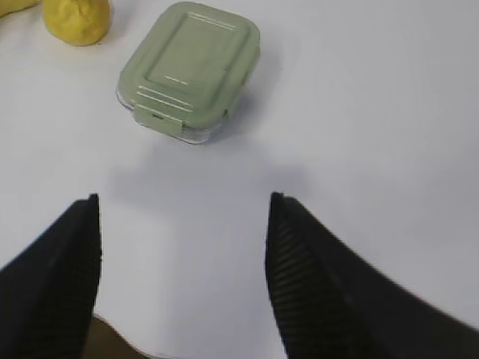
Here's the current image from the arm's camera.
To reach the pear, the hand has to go left.
